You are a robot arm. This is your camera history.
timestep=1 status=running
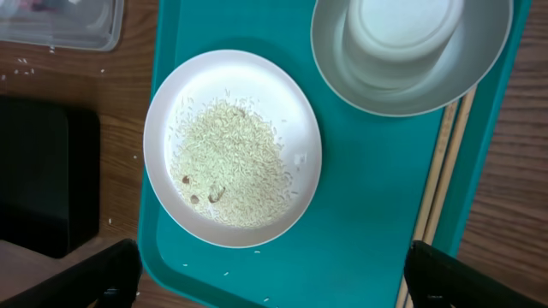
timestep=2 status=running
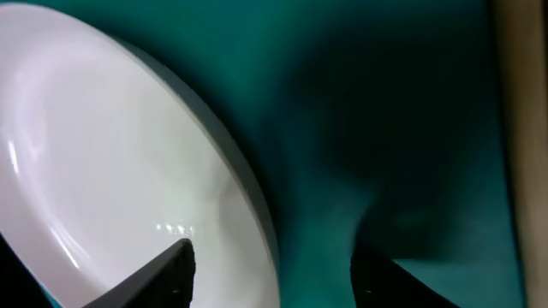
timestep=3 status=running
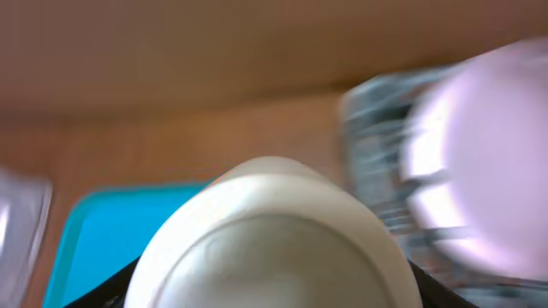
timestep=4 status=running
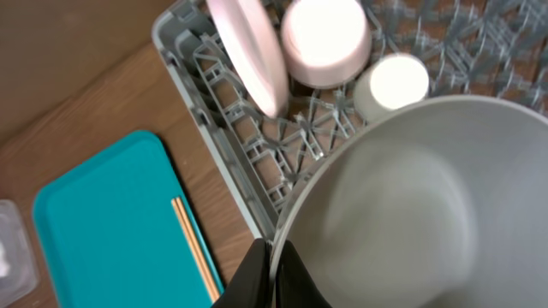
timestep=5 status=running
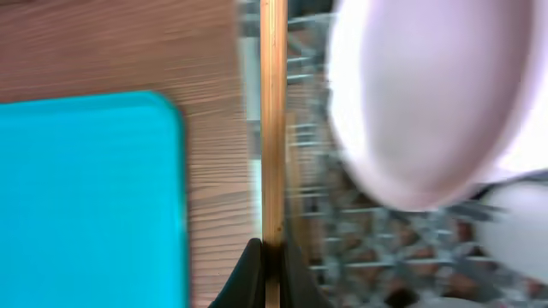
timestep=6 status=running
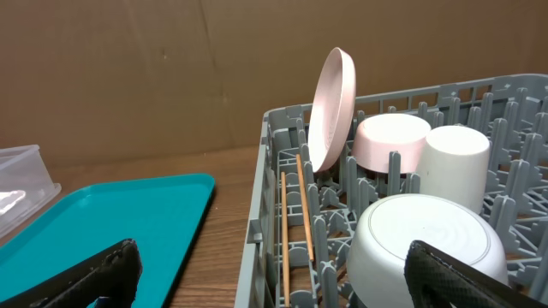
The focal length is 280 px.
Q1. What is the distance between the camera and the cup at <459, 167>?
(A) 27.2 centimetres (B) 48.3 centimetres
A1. (A) 27.2 centimetres

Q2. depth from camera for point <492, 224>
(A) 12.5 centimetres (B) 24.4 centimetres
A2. (B) 24.4 centimetres

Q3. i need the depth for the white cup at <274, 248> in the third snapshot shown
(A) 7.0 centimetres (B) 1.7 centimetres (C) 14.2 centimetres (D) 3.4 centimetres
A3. (A) 7.0 centimetres

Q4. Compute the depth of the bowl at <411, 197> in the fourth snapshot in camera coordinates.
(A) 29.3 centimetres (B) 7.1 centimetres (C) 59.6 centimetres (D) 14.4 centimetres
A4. (D) 14.4 centimetres

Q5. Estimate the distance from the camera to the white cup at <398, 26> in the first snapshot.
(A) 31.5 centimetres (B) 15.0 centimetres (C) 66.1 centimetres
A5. (B) 15.0 centimetres

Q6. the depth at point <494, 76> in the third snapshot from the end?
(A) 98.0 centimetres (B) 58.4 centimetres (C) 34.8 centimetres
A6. (C) 34.8 centimetres

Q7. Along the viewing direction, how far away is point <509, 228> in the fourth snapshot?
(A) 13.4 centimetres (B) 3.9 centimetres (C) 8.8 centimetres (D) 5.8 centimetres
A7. (A) 13.4 centimetres

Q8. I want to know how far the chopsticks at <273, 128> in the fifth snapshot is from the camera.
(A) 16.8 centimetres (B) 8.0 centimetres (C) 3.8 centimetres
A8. (B) 8.0 centimetres

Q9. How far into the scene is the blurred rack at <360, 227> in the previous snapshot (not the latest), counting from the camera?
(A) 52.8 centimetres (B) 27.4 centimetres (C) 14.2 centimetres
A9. (B) 27.4 centimetres

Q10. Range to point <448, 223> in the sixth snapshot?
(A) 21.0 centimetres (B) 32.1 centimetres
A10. (A) 21.0 centimetres

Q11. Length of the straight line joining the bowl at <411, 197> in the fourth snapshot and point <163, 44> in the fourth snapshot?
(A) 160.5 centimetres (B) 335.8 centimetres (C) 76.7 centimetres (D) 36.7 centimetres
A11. (D) 36.7 centimetres

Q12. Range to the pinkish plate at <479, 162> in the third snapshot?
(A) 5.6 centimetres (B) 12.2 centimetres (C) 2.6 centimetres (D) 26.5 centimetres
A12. (D) 26.5 centimetres

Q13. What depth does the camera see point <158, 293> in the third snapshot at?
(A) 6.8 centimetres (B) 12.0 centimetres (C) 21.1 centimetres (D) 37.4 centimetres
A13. (A) 6.8 centimetres

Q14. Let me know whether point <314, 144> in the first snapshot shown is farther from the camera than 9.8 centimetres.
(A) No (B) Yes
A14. (B) Yes

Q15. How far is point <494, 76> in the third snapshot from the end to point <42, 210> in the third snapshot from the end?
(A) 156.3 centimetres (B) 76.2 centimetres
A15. (B) 76.2 centimetres

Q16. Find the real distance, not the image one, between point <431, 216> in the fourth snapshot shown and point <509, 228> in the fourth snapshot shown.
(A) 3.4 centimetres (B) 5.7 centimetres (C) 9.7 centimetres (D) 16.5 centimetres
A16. (A) 3.4 centimetres

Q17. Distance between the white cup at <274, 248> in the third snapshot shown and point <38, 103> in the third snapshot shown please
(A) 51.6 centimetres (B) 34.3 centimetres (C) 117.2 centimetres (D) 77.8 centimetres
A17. (A) 51.6 centimetres

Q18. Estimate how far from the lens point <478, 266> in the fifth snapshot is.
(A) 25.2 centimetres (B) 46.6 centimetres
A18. (A) 25.2 centimetres

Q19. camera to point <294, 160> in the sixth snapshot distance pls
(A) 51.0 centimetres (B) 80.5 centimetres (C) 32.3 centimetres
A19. (A) 51.0 centimetres

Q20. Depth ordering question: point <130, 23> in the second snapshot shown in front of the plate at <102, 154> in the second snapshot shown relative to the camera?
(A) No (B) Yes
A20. (B) Yes

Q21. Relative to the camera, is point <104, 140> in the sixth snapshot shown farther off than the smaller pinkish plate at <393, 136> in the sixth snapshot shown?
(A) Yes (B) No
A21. (A) Yes

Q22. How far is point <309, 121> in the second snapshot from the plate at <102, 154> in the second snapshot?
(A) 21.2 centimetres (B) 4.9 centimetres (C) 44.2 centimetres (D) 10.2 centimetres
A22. (D) 10.2 centimetres

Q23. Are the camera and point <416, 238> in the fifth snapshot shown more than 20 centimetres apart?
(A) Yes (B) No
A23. (A) Yes

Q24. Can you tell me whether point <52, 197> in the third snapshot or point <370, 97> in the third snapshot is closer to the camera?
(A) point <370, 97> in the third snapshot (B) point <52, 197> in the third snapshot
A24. (A) point <370, 97> in the third snapshot

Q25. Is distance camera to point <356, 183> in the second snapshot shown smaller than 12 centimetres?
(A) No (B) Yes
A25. (B) Yes

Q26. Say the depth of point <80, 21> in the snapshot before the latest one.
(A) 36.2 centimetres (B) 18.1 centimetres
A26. (A) 36.2 centimetres

